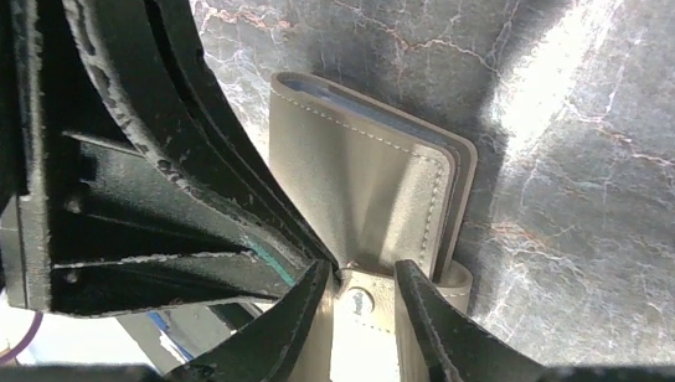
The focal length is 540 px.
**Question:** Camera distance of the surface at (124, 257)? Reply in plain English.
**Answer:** The surface at (124, 257) lies at roughly 13.6 centimetres from the camera.

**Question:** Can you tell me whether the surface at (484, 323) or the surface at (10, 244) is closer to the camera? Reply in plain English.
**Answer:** Checking the surface at (484, 323) against the surface at (10, 244), the one with less depth is the surface at (10, 244).

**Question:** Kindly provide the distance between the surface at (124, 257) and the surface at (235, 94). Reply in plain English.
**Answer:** A straight line from the surface at (124, 257) to the surface at (235, 94) would be 10.6 centimetres long.

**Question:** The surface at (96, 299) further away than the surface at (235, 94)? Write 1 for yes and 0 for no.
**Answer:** 0

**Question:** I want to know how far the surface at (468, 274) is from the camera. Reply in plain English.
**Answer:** The camera sees the surface at (468, 274) at a depth of 16.2 centimetres.

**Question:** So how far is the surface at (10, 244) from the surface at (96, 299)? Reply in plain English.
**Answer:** The distance from the surface at (10, 244) to the surface at (96, 299) is 3.3 centimetres.

